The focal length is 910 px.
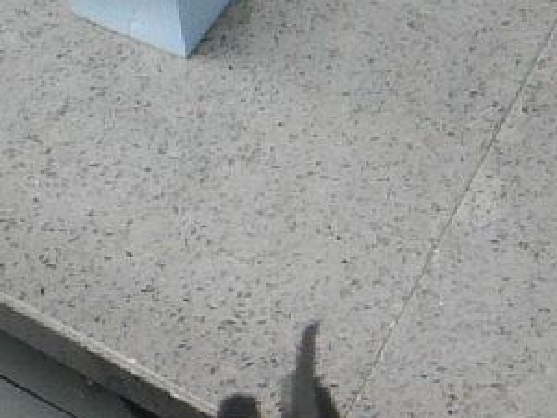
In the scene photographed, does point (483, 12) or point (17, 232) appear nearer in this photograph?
point (17, 232)

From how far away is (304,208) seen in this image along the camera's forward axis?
361 mm

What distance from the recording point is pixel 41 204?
1.186ft

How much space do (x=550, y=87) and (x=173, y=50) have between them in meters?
0.16

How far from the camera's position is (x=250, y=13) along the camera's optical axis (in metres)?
0.42

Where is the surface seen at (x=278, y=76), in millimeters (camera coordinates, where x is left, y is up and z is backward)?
(0, 58, -396)

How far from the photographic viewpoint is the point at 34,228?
35.6 cm

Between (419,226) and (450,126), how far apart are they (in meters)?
0.05

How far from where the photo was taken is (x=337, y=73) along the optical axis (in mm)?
398

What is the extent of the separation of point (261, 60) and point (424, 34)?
74mm

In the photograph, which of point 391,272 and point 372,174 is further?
point 372,174

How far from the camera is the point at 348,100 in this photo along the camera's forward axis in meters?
0.39

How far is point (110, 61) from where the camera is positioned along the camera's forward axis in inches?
15.78

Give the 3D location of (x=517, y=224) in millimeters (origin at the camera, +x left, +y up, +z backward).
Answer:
(-93, -6, -357)

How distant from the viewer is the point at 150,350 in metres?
0.33

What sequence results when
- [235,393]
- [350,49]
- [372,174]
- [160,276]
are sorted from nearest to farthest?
[235,393] < [160,276] < [372,174] < [350,49]

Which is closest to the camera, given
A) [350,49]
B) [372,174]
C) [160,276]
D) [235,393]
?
[235,393]

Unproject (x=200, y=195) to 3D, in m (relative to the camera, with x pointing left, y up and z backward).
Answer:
(0.031, 0.006, -0.364)

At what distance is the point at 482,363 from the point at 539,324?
0.03 m

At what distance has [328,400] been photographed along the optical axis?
0.11 metres

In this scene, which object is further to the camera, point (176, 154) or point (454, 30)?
point (454, 30)

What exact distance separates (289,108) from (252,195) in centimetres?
4.7

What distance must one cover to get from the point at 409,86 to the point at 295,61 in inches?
2.01
